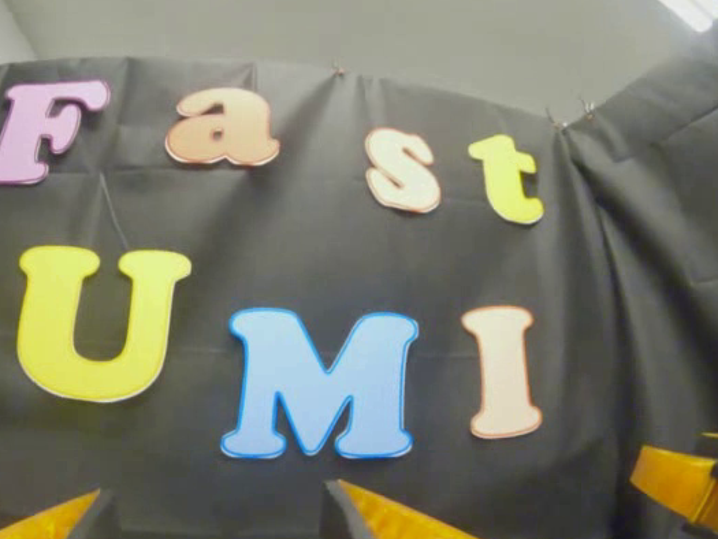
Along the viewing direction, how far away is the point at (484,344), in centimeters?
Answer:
91.6 centimeters
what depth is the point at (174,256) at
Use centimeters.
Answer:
78.7 centimeters
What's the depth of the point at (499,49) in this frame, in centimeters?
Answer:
230.2 centimeters
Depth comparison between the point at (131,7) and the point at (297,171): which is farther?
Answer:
The point at (131,7)
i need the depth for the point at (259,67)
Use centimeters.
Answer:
104.3 centimeters
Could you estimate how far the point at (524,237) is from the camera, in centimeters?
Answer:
109.3 centimeters
